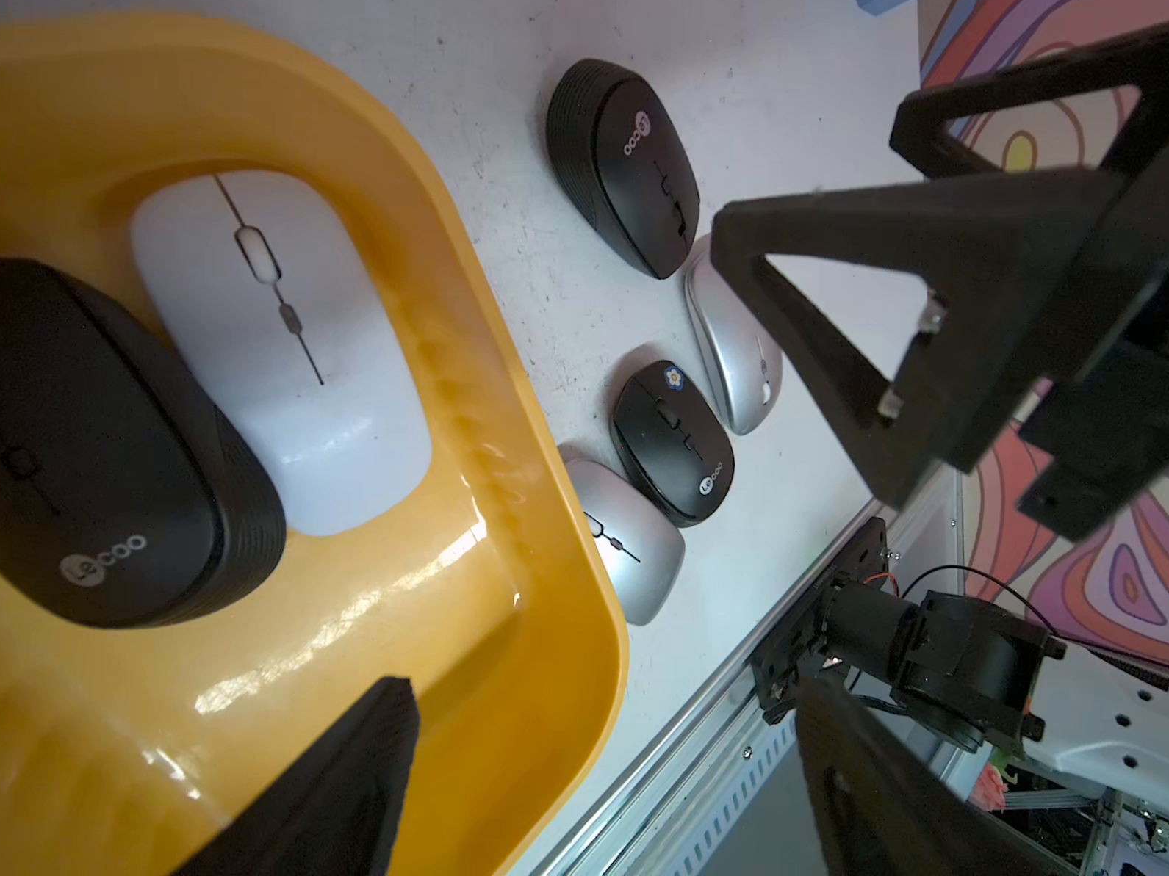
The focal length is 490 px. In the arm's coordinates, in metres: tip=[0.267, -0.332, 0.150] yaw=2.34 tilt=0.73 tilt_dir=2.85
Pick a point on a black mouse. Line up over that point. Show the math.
Black mouse: pixel (72, 443)
Going straight down, the gripper lands at: (400, 524)
Error right in the picture: about -0.083 m
Error up in the picture: about 0.043 m
Picture right, in the arm's axes = (cos(yaw), sin(yaw)) = (cos(2.34), sin(2.34)) = (-0.696, 0.718)
Picture up, in the arm's axes = (-sin(yaw), cos(yaw)) = (-0.718, -0.696)
Move = error right * picture right + error up * picture up = -0.083 * (-0.696, 0.718) + 0.043 * (-0.718, -0.696) = (0.027, -0.090) m
Goal = tip + move = (0.267, -0.332) + (0.027, -0.090) = (0.294, -0.422) m
Length of the move = sqrt(0.027^2 + (-0.090)^2) = 0.094 m
Lined up already (within 0.02 m)? 0.094 >= 0.02, so no
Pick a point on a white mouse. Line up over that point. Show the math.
White mouse: pixel (284, 354)
Going straight down, the gripper lands at: (400, 524)
Error right in the picture: about -0.038 m
Error up in the picture: about 0.063 m
Picture right, in the arm's axes = (cos(yaw), sin(yaw)) = (cos(2.34), sin(2.34)) = (-0.696, 0.718)
Picture up, in the arm's axes = (-sin(yaw), cos(yaw)) = (-0.718, -0.696)
Move = error right * picture right + error up * picture up = -0.038 * (-0.696, 0.718) + 0.063 * (-0.718, -0.696) = (-0.019, -0.071) m
Goal = tip + move = (0.267, -0.332) + (-0.019, -0.071) = (0.248, -0.403) m
Length of the move = sqrt((-0.019)^2 + (-0.071)^2) = 0.073 m
Lined up already (within 0.02 m)? 0.073 >= 0.02, so no
